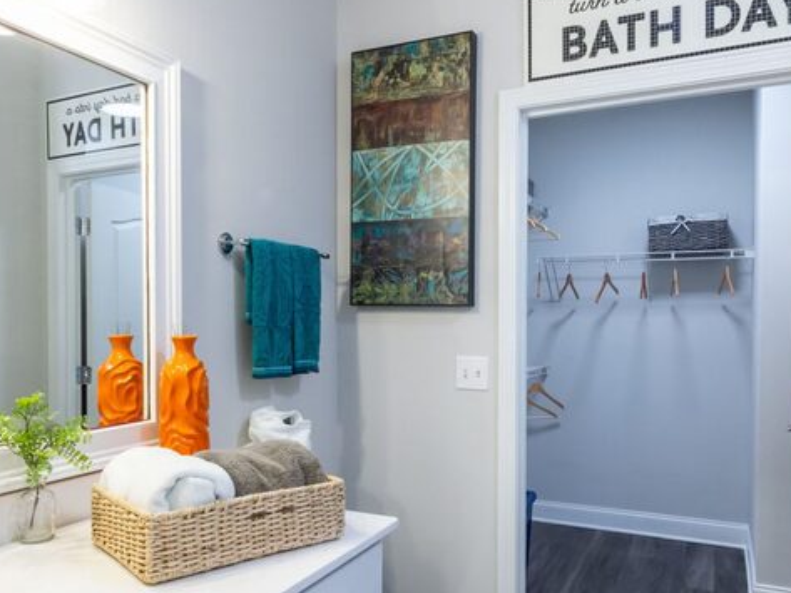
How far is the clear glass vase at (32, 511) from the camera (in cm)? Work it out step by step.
Endpoints: (35, 487), (35, 543)
Real span ≈ 10.6 cm
Apparent span = 543 - 487 = 56 px
Focal length ≈ 690 px
Depth = focal length × real span / apparent span = 690 × 10.6 / 56 = 130.6 cm
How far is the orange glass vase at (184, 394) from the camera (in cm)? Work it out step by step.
Endpoints: (184, 334), (184, 455)
Real span ≈ 27.5 cm
Apparent span = 455 - 334 = 121 px
Depth = focal length × real span / apparent span = 690 × 27.5 / 121 = 156.8 cm
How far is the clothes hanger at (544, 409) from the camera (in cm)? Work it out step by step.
Endpoints: (526, 400), (559, 417)
Real span ≈ 22.1 cm
Apparent span = √((559 - 526)² + (417 - 400)²) = 37 px
Depth = focal length × real span / apparent span = 690 × 22.1 / 37 = 412.1 cm
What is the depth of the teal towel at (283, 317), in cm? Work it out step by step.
Endpoints: (283, 242), (283, 377)
Real span ≈ 37.8 cm
Apparent span = 377 - 242 = 135 px
Depth = focal length × real span / apparent span = 690 × 37.8 / 135 = 193.2 cm
